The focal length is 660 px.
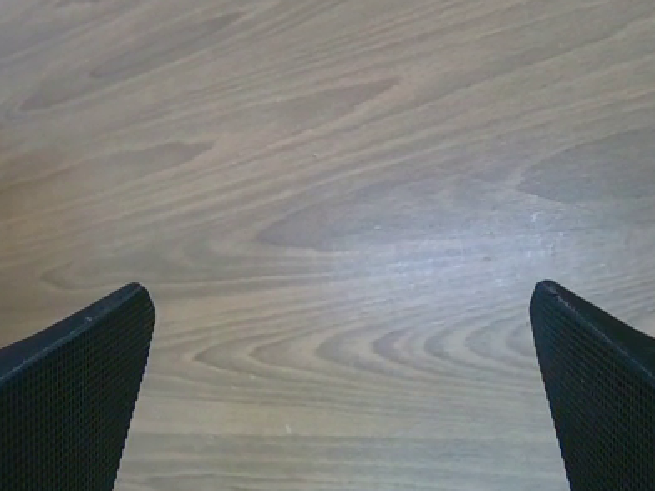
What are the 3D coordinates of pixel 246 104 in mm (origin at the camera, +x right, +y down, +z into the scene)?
(-49, -86, 398)

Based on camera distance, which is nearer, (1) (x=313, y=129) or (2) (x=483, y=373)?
(2) (x=483, y=373)

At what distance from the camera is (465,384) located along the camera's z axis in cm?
30.0

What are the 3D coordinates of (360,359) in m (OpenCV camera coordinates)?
(0.017, 0.057, 0.334)

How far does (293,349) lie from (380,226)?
0.08 m

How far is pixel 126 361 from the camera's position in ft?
0.45

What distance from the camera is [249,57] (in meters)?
0.40

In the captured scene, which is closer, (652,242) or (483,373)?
(652,242)

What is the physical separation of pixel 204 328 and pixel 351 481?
0.13 m

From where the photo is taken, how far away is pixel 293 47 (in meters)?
0.38

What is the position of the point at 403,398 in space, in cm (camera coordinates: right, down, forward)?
(3.7, 7.3, 31.8)

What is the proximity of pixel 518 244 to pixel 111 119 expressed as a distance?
12.52 inches

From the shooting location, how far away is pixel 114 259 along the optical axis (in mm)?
459

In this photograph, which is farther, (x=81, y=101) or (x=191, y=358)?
(x=81, y=101)

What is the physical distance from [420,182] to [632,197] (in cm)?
10.0

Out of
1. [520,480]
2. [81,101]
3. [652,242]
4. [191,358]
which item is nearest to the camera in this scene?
[652,242]

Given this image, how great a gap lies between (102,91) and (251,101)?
0.499 feet

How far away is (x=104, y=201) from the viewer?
0.47 meters

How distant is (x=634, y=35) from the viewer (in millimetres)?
267

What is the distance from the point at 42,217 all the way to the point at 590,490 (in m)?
0.49

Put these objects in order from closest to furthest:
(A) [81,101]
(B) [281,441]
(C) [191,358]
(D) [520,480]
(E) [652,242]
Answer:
(E) [652,242] < (D) [520,480] < (B) [281,441] < (C) [191,358] < (A) [81,101]

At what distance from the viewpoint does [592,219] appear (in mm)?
272

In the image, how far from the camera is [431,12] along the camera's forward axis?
32.6 cm
